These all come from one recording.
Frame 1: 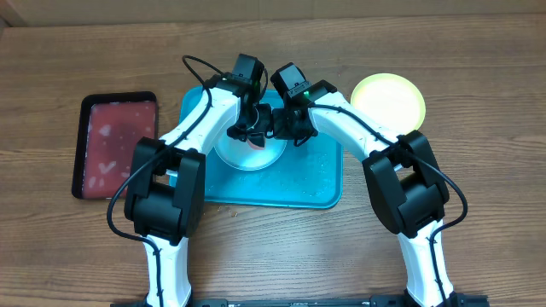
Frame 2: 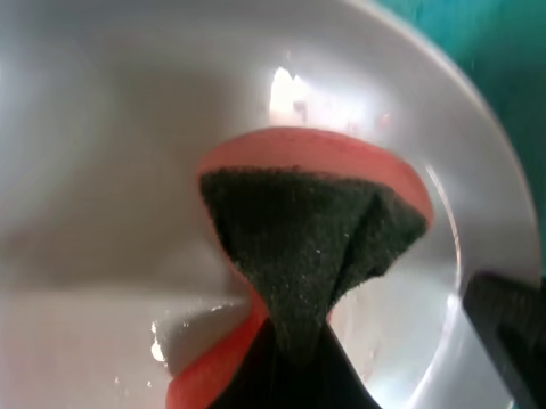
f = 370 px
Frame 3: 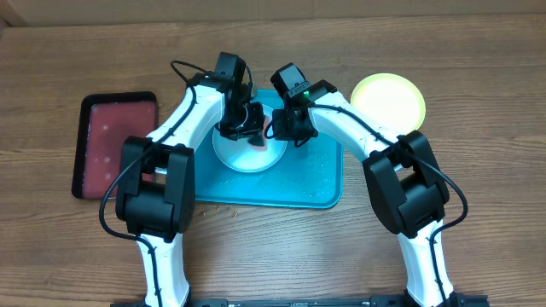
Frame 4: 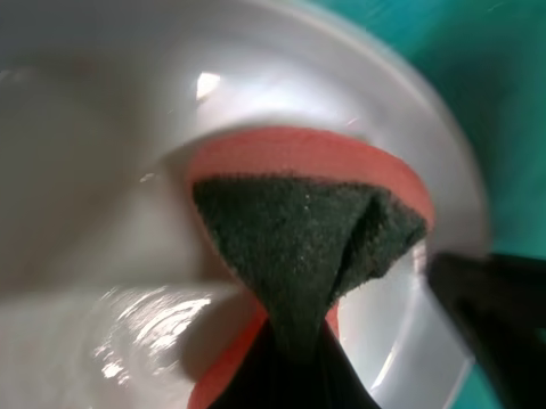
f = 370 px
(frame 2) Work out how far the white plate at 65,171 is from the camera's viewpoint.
3.6 inches.

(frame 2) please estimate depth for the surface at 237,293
4.2 inches.

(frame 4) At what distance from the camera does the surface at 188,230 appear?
3.9 inches.

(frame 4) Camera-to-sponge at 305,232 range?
3.3 inches.

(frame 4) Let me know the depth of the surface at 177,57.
3.4 inches.

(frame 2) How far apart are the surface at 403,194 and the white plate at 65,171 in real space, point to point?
3.4 inches.

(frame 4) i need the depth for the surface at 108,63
3.2 inches.

